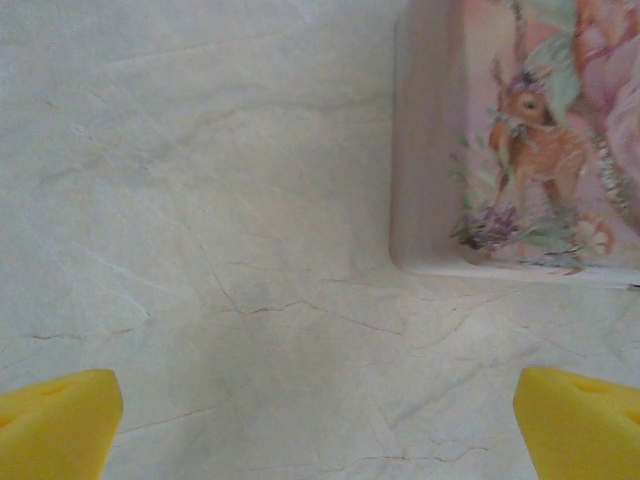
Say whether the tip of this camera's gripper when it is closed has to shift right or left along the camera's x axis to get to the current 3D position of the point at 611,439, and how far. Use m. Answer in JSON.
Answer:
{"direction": "right", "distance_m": 0.049}

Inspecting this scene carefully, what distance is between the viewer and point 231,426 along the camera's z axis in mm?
204

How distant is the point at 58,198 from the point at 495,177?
0.214 meters

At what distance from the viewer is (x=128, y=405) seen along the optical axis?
0.197m

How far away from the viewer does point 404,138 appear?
22.6 cm

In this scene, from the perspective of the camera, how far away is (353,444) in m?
0.213

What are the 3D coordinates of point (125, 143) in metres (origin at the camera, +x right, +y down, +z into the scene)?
(-0.105, -0.054, 0.216)

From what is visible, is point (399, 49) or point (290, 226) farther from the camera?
point (399, 49)

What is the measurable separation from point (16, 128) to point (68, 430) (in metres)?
0.198

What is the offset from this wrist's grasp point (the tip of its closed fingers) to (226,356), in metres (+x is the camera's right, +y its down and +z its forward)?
(-0.048, 0.026, 0.116)

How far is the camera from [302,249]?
22.5cm

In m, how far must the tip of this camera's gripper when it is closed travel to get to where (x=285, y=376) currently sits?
0.127

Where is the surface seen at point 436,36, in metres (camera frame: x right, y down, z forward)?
(0.059, -0.099, 0.189)

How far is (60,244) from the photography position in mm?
203

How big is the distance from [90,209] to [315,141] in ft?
0.429

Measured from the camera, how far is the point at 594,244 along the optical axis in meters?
0.159

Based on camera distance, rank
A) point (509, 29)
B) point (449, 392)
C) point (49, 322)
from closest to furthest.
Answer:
point (509, 29)
point (49, 322)
point (449, 392)

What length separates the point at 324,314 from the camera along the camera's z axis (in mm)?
221

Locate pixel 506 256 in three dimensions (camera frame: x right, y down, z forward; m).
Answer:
(0.074, 0.006, 0.150)

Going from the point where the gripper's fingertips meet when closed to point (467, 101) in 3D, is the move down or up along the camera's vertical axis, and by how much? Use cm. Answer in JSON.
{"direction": "up", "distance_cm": 9.3}

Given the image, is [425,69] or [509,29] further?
[425,69]

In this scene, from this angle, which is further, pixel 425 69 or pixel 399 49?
pixel 399 49

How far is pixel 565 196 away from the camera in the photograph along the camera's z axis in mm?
160

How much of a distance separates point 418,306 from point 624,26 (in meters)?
0.168

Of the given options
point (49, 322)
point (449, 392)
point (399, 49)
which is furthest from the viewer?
point (399, 49)

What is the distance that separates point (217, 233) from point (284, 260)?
4.0cm

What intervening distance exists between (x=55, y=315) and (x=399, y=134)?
8.34 inches
